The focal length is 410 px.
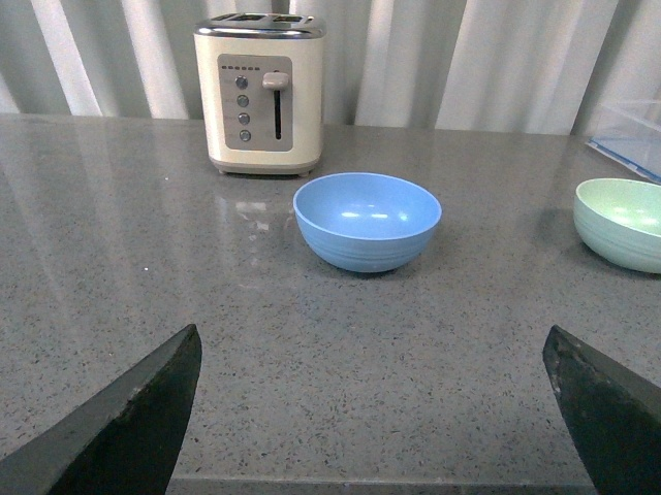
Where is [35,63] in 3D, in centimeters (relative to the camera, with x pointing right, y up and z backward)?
(-53.6, 34.6, -74.3)

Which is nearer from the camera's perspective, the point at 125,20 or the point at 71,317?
the point at 71,317

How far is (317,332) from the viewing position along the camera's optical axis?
0.310 m

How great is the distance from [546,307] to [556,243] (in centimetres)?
12.1

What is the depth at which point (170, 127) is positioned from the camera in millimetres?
740

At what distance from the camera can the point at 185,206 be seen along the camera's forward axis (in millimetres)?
478

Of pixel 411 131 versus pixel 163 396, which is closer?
pixel 163 396

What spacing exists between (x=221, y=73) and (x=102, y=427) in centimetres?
46.9

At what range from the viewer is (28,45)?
0.725m

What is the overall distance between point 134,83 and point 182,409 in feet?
2.723

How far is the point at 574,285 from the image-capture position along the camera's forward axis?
0.376 metres

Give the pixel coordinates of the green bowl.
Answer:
[621,221]

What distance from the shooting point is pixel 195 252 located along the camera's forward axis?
1.306 feet

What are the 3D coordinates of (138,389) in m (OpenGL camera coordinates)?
(-0.035, -0.025, -0.075)

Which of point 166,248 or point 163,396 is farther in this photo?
point 166,248

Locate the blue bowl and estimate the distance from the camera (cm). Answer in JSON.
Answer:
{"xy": [368, 220], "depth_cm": 44.6}

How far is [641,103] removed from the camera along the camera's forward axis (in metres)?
0.744

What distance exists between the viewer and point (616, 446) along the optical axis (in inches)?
3.09

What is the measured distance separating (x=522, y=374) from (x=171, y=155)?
1.820ft
